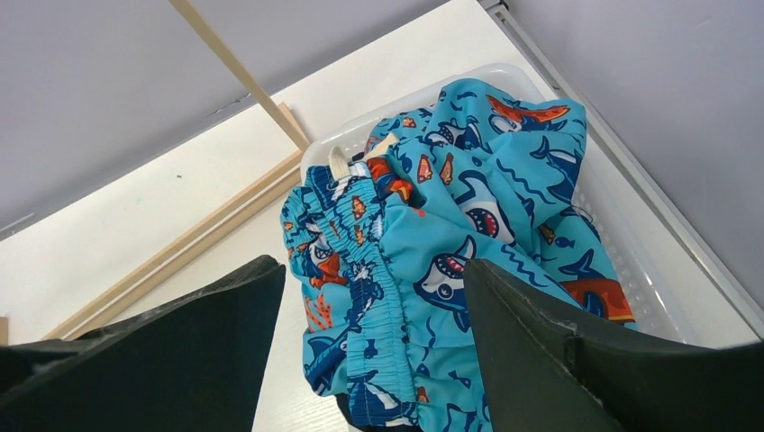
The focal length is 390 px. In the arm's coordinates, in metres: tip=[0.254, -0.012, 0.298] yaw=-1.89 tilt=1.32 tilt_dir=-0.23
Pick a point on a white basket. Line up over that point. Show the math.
White basket: pixel (686, 314)
Going straight down, the gripper lands at: (421, 305)
Error right in the picture ≈ 0.208 m
Error up in the picture ≈ 0.022 m (as if seen from straight overhead; perspective puts the point's pixel below the landing spot)
Picture right, in the arm's axes = (cos(yaw), sin(yaw)) = (cos(-1.89), sin(-1.89)) = (-0.314, -0.949)
Picture up, in the arm's axes = (-sin(yaw), cos(yaw)) = (0.949, -0.314)
Move = error right × picture right + error up × picture up = 0.208 × (-0.314, -0.949) + 0.022 × (0.949, -0.314) = (-0.044, -0.204) m
New position = tip + move = (0.254, -0.012) + (-0.044, -0.204) = (0.210, -0.216) m
Length of the move = √((-0.044)² + (-0.204)²) = 0.209 m
Already lined up (within 0.02 m)? 0.209 ≥ 0.02, so no
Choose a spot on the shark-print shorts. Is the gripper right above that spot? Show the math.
Shark-print shorts: pixel (450, 202)
Going straight down, the gripper lands at: (421, 305)
Error right in the picture ≈ 0.022 m
Error up in the picture ≈ 0.058 m
Picture right, in the arm's axes = (cos(yaw), sin(yaw)) = (cos(-1.89), sin(-1.89)) = (-0.314, -0.949)
Picture up, in the arm's axes = (-sin(yaw), cos(yaw)) = (0.949, -0.314)
Move = error right × picture right + error up × picture up = 0.022 × (-0.314, -0.949) + 0.058 × (0.949, -0.314) = (0.048, -0.039) m
New position = tip + move = (0.254, -0.012) + (0.048, -0.039) = (0.302, -0.051) m
Length of the move = √(0.048² + (-0.039)²) = 0.062 m
Lined up (within 0.02 m)? 0.062 ≥ 0.02, so no
